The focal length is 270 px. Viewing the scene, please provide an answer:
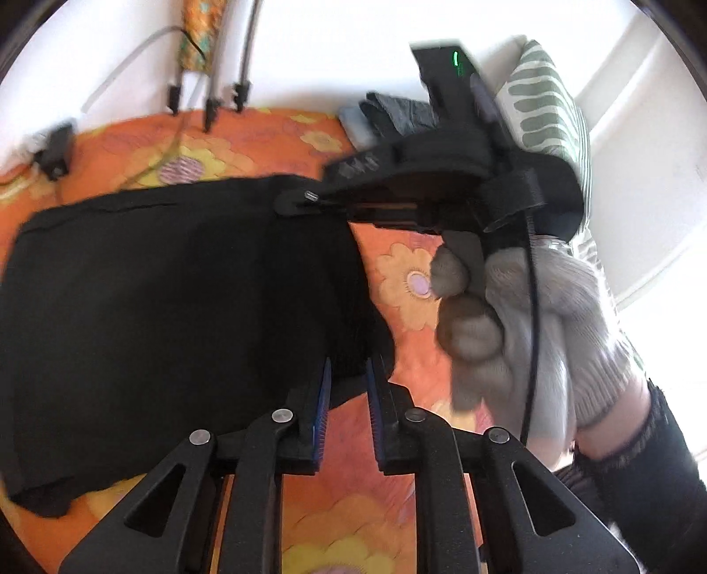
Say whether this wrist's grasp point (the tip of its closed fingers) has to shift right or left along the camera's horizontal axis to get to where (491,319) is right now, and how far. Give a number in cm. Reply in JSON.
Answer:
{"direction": "right", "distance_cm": 6.6}

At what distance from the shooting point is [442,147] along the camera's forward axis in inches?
3.32

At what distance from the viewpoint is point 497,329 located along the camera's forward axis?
113 millimetres

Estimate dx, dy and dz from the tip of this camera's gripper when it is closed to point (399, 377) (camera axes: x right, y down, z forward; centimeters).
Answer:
(4.2, 3.5, 8.7)

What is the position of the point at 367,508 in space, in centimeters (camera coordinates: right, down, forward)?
(1.3, 15.4, 15.0)

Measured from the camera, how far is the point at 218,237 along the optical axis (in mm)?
186

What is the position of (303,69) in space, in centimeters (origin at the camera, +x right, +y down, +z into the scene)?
(-7.6, -37.0, 32.9)

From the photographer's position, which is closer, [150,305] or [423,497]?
[423,497]

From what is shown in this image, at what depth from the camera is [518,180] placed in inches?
3.06

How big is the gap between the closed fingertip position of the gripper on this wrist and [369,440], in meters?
0.089

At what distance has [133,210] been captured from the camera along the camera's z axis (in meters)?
0.170

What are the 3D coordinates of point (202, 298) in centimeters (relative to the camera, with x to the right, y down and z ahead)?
(-10.0, 0.3, 16.7)

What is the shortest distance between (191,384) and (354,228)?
0.218 meters

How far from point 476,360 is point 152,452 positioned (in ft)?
0.626

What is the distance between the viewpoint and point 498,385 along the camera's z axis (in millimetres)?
111

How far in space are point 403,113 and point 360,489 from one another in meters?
0.475

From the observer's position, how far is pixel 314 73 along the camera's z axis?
0.345 metres

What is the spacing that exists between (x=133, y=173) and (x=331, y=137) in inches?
11.64

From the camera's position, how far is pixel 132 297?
0.144 m

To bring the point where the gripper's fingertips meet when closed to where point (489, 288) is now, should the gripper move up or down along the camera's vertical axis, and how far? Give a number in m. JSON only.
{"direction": "up", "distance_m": 0.037}

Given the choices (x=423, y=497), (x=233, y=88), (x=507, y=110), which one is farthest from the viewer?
(x=507, y=110)

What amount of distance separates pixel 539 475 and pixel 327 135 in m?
0.459

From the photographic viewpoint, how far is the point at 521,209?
7.9 cm

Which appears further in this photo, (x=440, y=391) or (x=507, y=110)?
(x=507, y=110)

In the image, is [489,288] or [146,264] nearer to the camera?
[489,288]

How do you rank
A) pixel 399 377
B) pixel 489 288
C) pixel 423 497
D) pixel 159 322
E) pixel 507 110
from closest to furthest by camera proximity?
pixel 423 497
pixel 489 288
pixel 159 322
pixel 399 377
pixel 507 110

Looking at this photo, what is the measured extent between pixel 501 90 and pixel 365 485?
0.752 m
